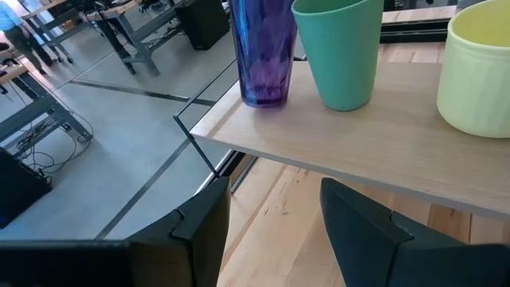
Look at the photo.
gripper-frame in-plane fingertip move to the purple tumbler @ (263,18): Left 0.004 m; up 0.089 m
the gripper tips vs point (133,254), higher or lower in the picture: Higher
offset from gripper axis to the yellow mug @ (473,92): Right 0.161 m; up 0.026 m
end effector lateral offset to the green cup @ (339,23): Right 0.060 m
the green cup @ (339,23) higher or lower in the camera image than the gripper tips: Higher
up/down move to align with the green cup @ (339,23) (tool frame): Up 0.079 m
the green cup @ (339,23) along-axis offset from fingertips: 0.147 m
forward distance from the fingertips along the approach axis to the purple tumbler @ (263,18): 0.204 m
